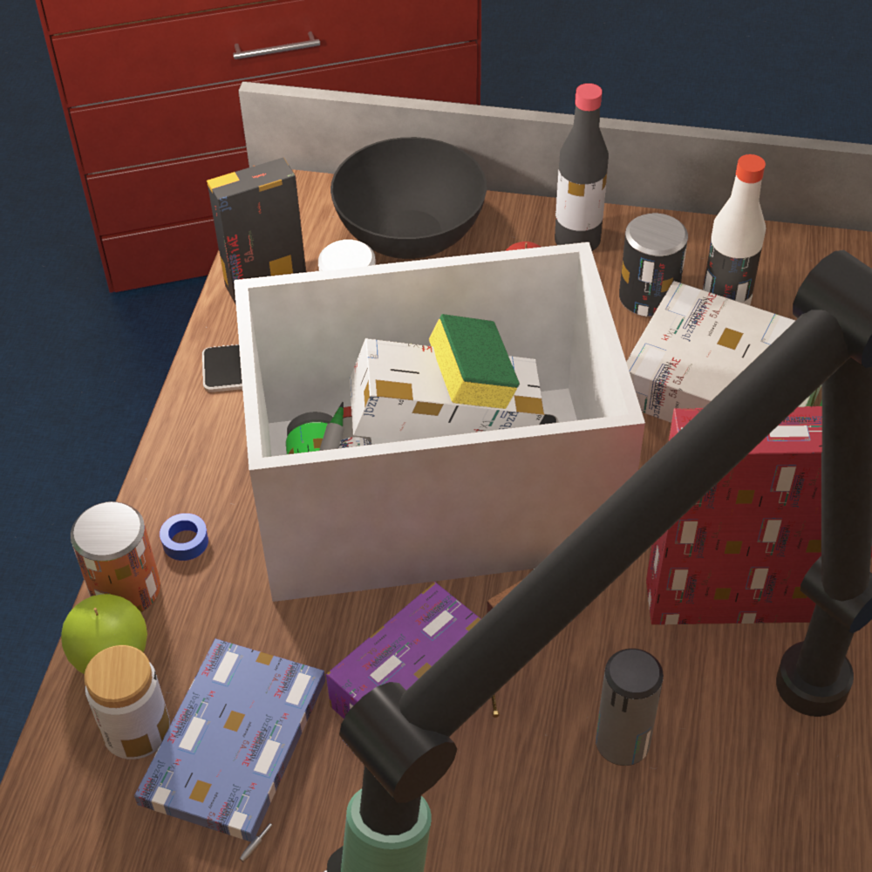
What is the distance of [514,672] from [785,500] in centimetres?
49.1

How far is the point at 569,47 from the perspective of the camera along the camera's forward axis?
3.442 m

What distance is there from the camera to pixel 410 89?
8.973 ft

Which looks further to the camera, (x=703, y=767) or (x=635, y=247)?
(x=635, y=247)

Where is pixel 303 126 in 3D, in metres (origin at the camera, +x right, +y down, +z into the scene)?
(-0.178, -0.413, 1.968)

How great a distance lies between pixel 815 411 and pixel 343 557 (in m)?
0.494

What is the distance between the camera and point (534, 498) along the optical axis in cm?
148.0

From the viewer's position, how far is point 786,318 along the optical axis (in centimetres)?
172.8

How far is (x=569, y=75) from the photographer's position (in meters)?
3.372

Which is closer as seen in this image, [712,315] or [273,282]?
[273,282]

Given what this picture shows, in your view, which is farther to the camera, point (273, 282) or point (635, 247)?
point (635, 247)

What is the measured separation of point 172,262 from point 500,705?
5.450 feet

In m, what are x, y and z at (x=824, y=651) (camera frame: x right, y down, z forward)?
(0.366, 0.203, 1.389)

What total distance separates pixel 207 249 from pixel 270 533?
153.5 cm

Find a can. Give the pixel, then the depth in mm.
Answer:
(629,706), 1333 mm

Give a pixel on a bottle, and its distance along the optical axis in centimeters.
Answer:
[582, 174], 179.3 centimeters

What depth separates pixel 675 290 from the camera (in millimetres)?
1761

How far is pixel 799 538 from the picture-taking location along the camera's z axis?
1.412 metres

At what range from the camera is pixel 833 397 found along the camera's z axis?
1.033 m
